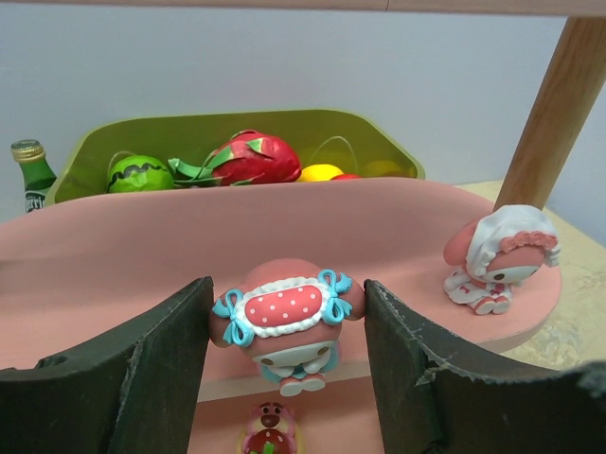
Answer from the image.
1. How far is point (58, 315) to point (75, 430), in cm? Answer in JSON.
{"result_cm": 16.1}
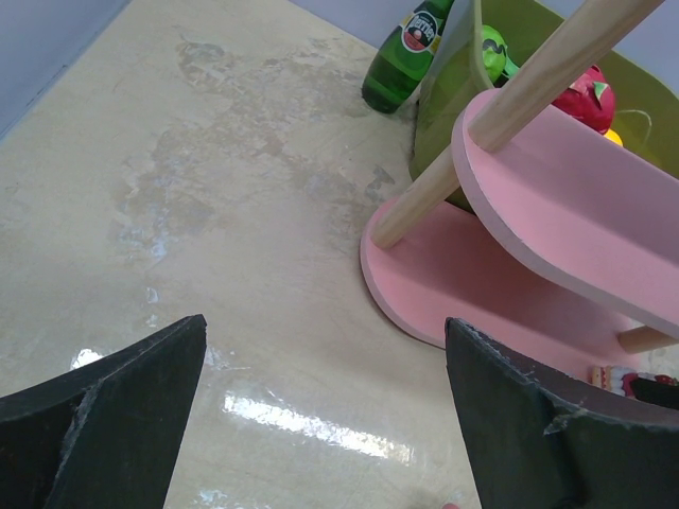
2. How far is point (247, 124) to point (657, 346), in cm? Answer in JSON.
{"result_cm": 55.0}
